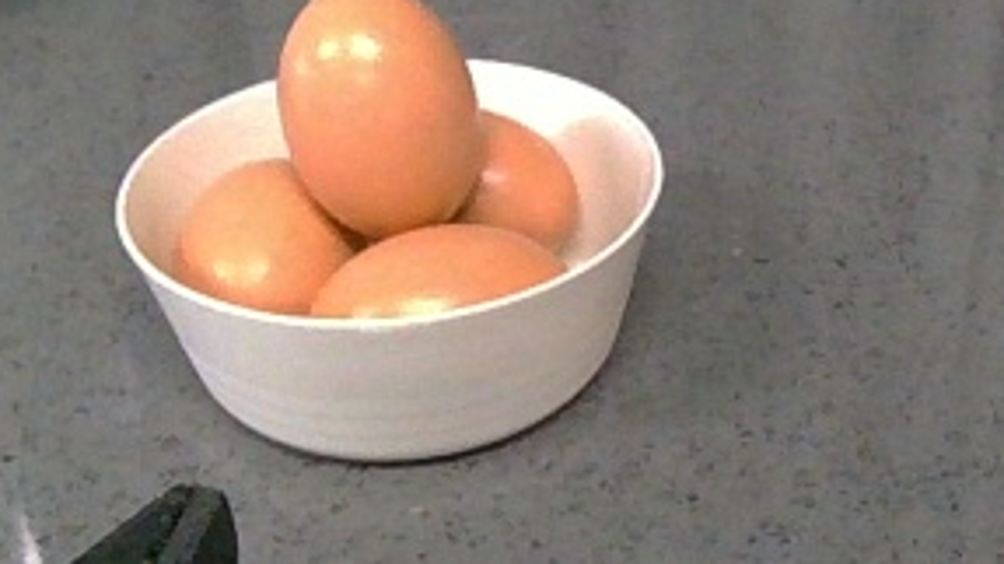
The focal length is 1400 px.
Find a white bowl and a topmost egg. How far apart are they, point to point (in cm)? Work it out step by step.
White bowl: at (456, 380), depth ≈ 27.7 cm
Topmost egg: at (376, 89), depth ≈ 29.0 cm
Offset across the image ≈ 6.2 cm
Depth offset = 29.0 − 27.7 = 1.3 cm
Distance = √(offset across the image² + depth offset²) = √(6.2² + 1.3²) = 6.3 cm
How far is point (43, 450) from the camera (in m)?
0.300
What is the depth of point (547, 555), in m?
0.275
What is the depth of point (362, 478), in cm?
29.4
